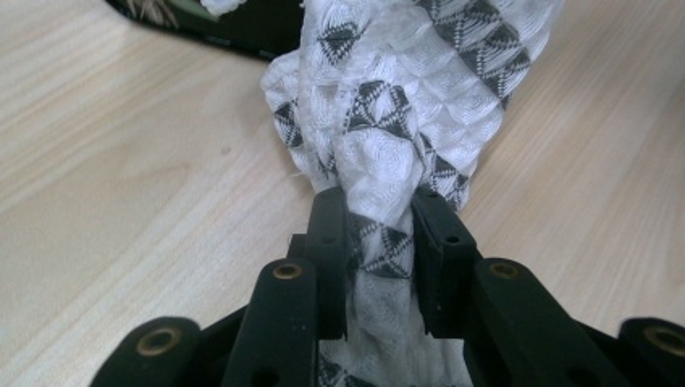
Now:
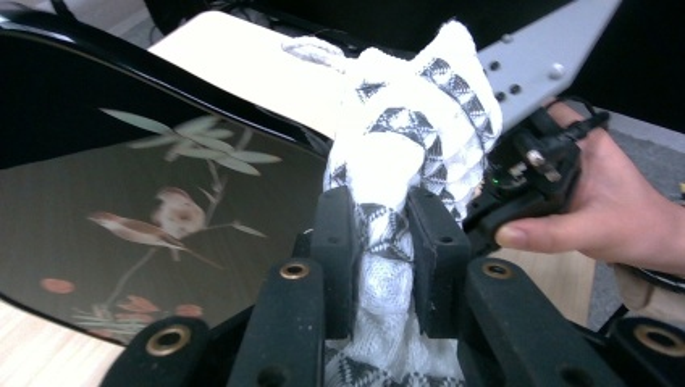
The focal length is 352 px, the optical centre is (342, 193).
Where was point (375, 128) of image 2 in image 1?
moved
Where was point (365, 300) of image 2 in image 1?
moved
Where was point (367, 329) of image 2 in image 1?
moved
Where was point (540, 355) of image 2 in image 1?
on the gripper
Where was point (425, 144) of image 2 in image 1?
moved
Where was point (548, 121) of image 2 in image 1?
out of view
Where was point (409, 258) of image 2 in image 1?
moved
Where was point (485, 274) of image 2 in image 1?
on the gripper
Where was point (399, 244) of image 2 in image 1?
moved
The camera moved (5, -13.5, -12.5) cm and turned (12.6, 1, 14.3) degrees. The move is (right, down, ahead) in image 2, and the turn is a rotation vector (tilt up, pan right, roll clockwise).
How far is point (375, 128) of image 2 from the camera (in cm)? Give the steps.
Same point in image 1: it moved, so can't triangulate
Depth ≈ 9.0 cm
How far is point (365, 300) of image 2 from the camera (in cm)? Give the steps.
Same point in image 1: it moved, so can't triangulate
Depth ≈ 8.2 cm
